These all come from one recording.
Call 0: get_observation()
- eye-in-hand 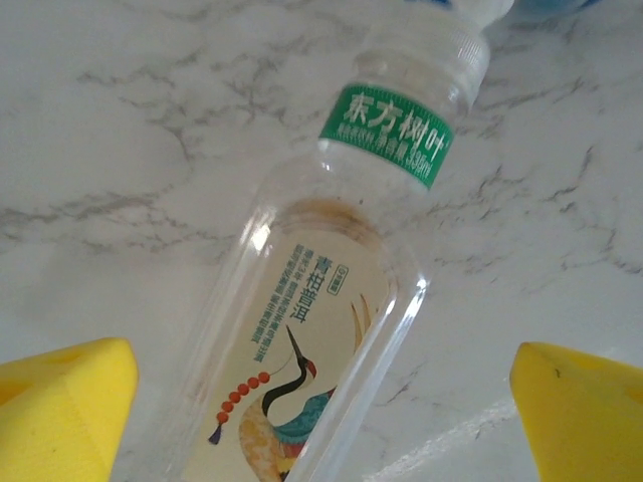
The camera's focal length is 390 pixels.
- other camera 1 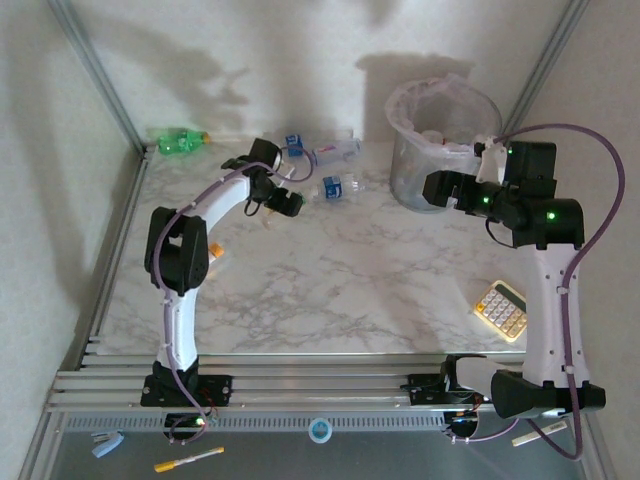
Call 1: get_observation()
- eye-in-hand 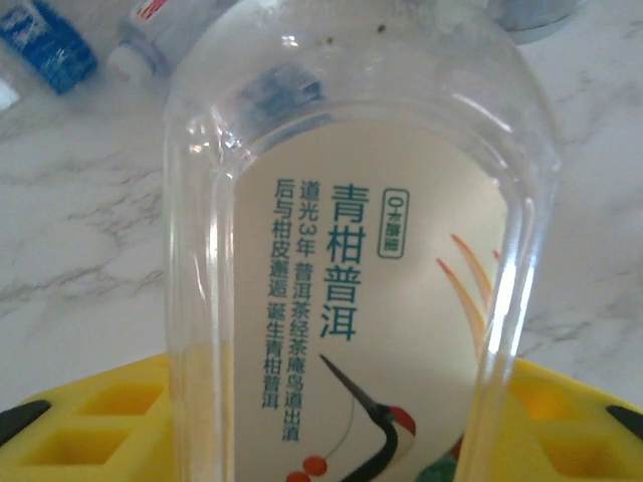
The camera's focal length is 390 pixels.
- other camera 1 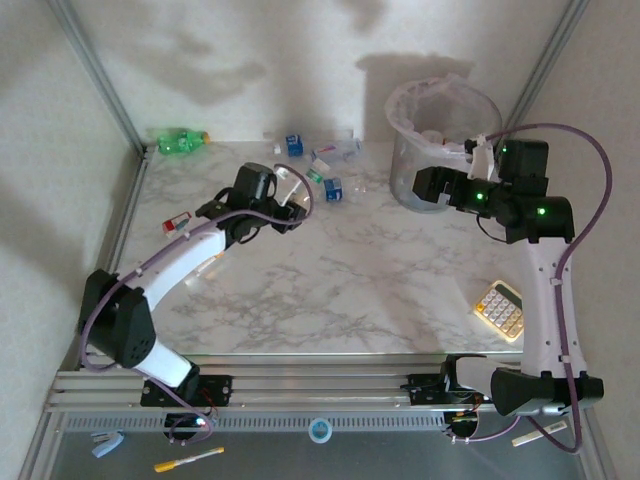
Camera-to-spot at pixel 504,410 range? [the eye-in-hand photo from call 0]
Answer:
167 millimetres
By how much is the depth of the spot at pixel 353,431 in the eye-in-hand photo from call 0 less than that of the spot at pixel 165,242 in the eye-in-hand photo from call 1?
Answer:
135 millimetres
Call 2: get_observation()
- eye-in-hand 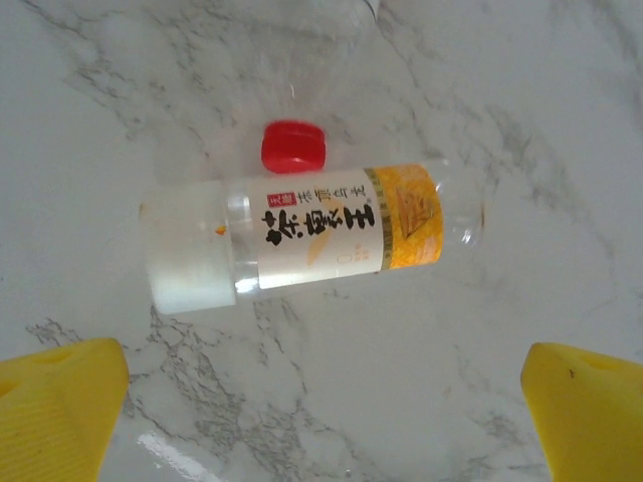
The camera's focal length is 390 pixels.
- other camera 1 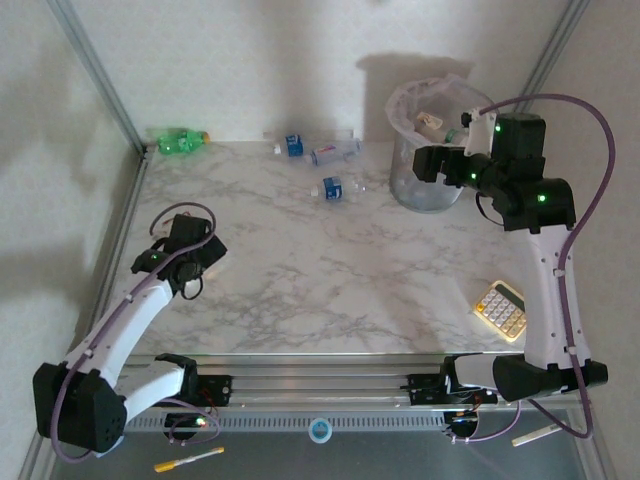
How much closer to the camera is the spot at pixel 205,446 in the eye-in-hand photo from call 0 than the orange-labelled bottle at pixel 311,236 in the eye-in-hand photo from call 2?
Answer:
60 millimetres
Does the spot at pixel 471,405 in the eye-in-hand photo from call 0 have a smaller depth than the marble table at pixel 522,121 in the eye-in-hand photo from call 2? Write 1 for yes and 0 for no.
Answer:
1
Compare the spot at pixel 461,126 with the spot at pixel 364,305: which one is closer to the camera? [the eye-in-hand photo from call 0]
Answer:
the spot at pixel 364,305
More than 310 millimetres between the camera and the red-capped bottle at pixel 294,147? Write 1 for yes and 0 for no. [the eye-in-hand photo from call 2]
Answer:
0
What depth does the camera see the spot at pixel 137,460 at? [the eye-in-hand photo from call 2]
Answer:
197 millimetres
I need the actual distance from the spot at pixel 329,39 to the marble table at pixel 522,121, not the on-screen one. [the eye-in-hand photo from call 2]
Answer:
136 millimetres
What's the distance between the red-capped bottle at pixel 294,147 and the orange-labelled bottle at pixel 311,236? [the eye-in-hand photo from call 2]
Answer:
50 millimetres
